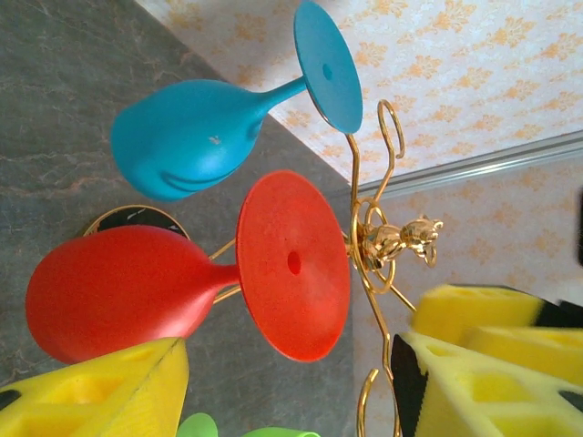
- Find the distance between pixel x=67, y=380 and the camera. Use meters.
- 0.069 m.
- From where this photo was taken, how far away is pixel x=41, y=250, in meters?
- 0.338 m.
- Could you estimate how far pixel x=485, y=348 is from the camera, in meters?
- 0.117 m.
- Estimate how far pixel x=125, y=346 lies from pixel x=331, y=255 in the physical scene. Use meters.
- 0.114 m.
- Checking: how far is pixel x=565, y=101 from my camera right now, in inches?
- 25.2 in.
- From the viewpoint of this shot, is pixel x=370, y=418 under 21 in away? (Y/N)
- N.
